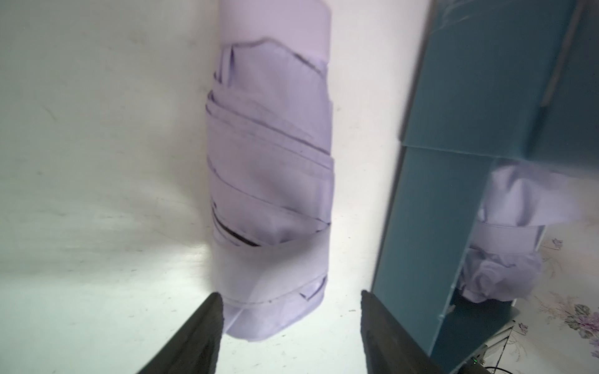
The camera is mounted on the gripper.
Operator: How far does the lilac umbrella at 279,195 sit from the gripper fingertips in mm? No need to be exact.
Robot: 46
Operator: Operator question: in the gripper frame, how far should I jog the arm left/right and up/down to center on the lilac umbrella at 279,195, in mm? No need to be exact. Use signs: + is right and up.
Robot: -7, 40
